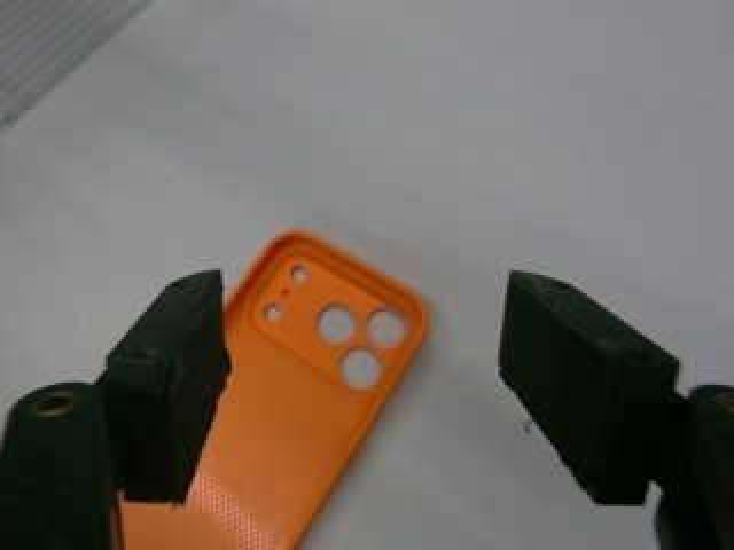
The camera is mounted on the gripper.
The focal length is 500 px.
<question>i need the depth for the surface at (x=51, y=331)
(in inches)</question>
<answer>8.3</answer>
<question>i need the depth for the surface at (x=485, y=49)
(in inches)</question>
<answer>9.9</answer>
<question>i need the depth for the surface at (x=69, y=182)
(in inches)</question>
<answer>9.4</answer>
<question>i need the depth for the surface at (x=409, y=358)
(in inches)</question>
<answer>7.7</answer>
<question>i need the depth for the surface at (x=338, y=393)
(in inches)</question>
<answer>7.7</answer>
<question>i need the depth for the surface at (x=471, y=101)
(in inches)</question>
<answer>9.5</answer>
